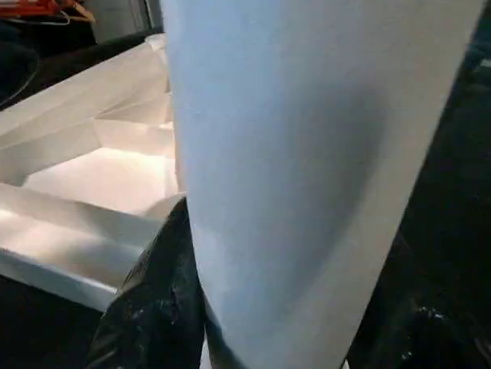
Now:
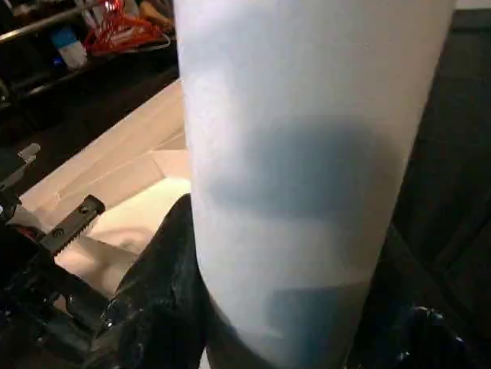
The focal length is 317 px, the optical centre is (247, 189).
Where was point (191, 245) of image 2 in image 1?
on the gripper
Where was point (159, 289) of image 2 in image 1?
on the gripper
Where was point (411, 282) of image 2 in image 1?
on the gripper
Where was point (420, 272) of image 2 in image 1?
on the gripper
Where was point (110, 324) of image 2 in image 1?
on the gripper
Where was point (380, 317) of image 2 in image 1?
on the gripper
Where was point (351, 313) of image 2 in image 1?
on the gripper
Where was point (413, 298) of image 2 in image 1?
on the gripper
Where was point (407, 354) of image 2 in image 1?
on the gripper
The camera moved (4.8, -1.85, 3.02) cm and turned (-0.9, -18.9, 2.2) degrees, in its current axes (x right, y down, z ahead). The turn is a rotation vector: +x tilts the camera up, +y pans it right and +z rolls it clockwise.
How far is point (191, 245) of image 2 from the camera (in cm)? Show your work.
Same point in image 1: it moves with the camera, so can't triangulate
Depth by eye ~ 7.2 cm
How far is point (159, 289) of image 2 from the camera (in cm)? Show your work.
Same point in image 1: it moves with the camera, so can't triangulate
Depth by eye ~ 6.1 cm
